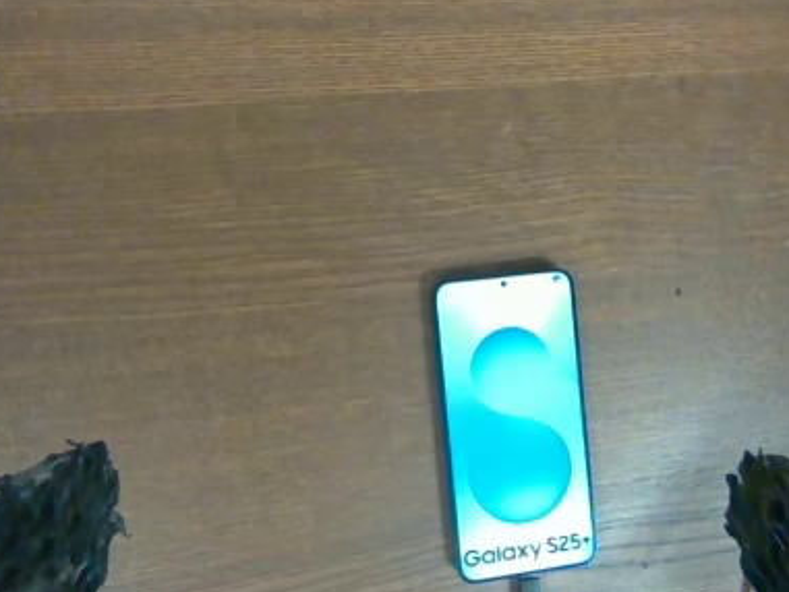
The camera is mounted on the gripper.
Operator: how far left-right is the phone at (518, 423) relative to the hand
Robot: The arm's lateral step to align the jaws with the phone at (518, 423) is 4.3 cm right.
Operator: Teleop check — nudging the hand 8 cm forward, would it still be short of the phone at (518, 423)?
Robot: Yes.
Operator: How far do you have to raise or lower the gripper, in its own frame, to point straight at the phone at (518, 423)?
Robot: For the arm to point straight at the phone at (518, 423), its up/down shift in the gripper's own frame is 16.5 cm down.
